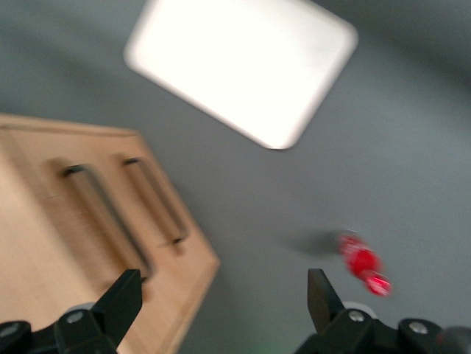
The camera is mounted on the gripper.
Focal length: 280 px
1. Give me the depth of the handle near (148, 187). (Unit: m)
roughly 0.511 m
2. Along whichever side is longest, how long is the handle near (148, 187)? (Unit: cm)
roughly 17.2 cm
